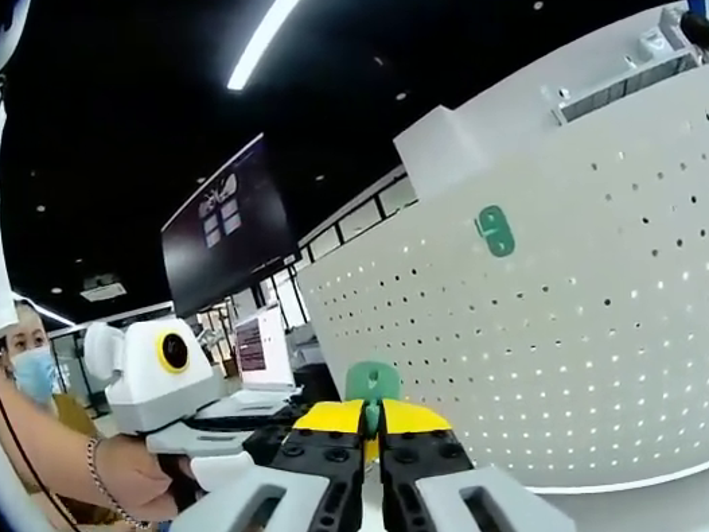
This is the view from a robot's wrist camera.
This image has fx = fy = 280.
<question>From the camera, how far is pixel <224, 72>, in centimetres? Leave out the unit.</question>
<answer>170.0</answer>
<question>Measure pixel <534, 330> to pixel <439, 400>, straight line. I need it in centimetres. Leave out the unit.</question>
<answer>15.3</answer>
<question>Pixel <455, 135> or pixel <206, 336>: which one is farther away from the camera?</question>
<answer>pixel <206, 336></answer>
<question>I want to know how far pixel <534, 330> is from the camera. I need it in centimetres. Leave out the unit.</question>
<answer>21.0</answer>
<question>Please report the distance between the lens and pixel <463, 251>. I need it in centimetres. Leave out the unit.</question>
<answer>25.2</answer>
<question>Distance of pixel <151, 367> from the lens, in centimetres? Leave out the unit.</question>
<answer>12.6</answer>
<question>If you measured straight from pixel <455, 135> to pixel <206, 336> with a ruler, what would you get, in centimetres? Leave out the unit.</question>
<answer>469.8</answer>
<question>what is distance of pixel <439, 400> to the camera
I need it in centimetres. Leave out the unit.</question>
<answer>30.5</answer>
